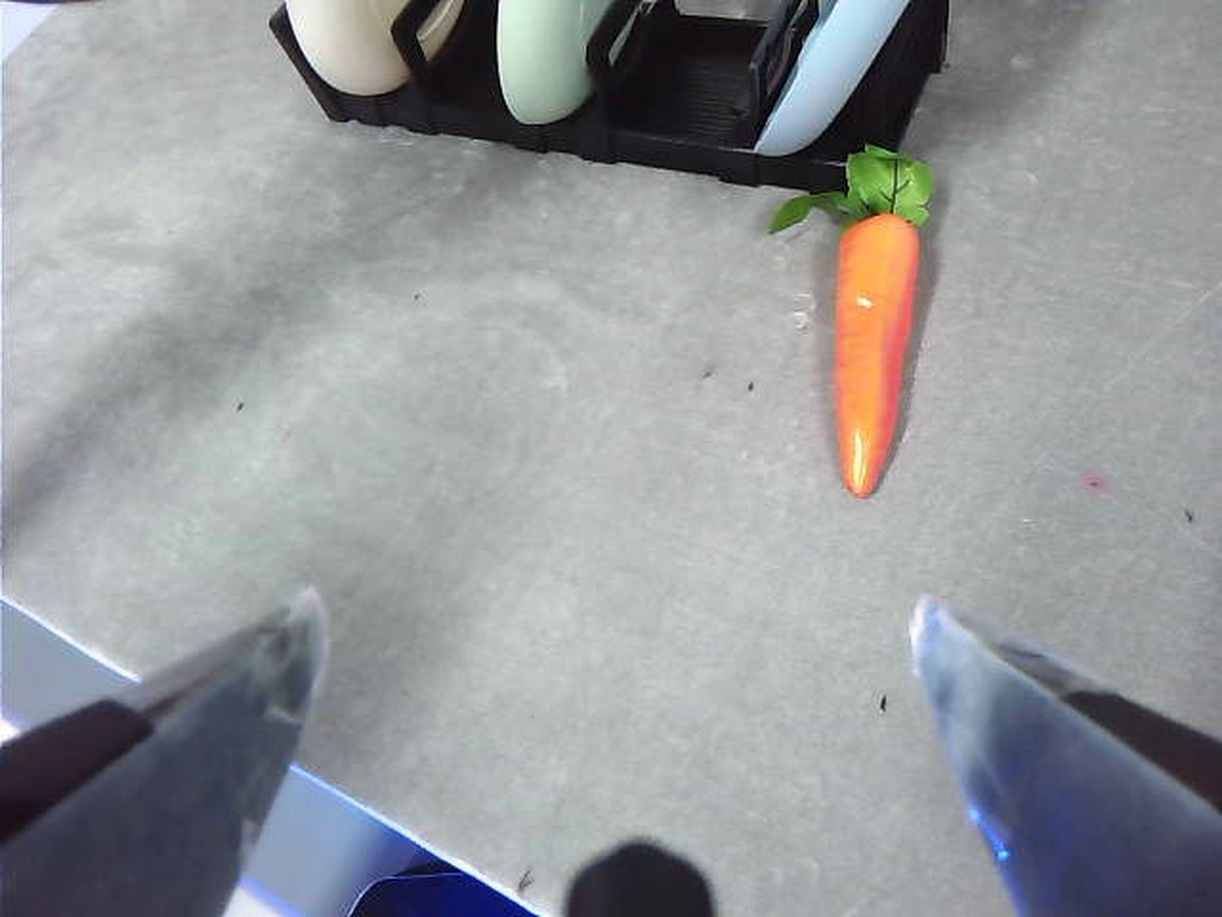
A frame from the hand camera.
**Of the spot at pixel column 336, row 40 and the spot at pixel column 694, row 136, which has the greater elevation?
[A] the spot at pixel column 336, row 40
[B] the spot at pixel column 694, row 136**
A

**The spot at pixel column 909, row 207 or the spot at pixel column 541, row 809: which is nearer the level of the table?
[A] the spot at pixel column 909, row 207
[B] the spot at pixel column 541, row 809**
B

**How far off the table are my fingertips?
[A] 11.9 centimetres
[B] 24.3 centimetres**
B

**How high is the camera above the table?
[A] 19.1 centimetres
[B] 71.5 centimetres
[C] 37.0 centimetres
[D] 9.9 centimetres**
C

